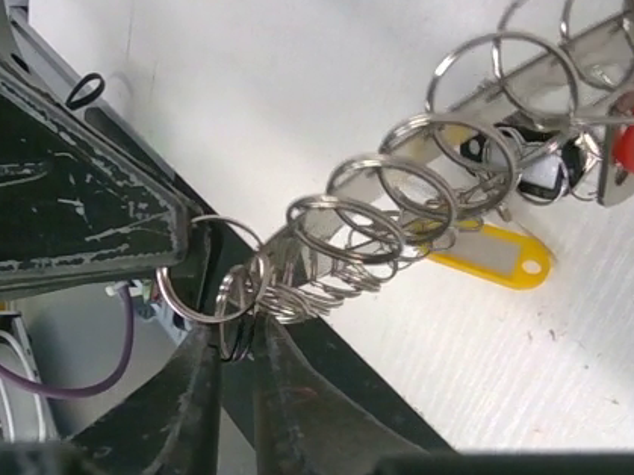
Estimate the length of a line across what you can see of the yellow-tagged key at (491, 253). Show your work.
Real size ≈ 2.0 cm
Opposite edges: (484, 277), (500, 229)
Apparent size = √((500 − 484)² + (277 − 229)²) = 51 px
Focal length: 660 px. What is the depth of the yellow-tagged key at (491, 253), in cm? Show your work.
Depth = focal length × real size ÷ apparent size = 660 × 2.0 ÷ 51 = 25.9 cm
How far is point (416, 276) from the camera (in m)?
0.286
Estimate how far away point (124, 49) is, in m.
0.475
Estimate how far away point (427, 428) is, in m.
0.301
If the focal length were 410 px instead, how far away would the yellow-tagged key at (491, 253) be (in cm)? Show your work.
Depth = focal length × real size ÷ apparent size = 410 × 2.0 ÷ 51 = 16.1 cm
